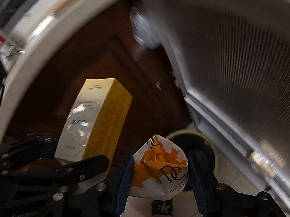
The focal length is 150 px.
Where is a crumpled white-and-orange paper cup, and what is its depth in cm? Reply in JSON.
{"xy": [161, 172], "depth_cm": 10.0}
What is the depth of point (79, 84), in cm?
29.7
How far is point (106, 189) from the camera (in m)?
0.07
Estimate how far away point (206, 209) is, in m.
0.06
